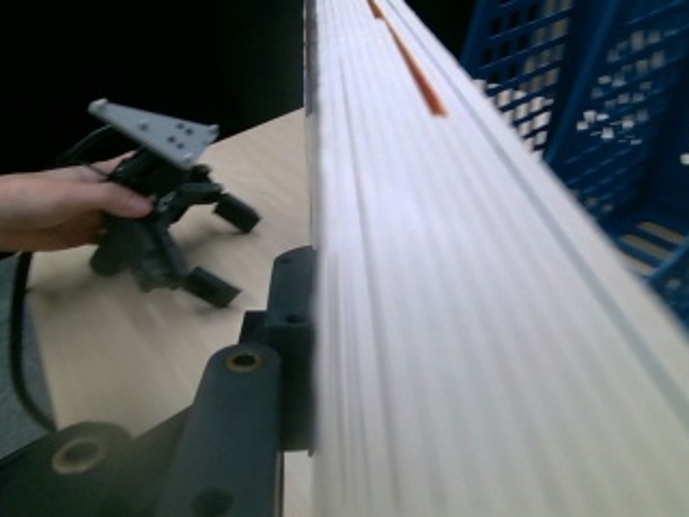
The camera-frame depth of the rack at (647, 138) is 346 mm.
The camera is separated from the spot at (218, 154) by 562 mm.
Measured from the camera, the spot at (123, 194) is 317 mm away.
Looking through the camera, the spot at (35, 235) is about 332 mm away.
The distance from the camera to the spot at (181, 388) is 306 mm.
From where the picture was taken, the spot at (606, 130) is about 309 mm away.
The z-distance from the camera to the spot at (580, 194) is 331 mm.
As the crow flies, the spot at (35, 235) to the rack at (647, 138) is 449 mm.
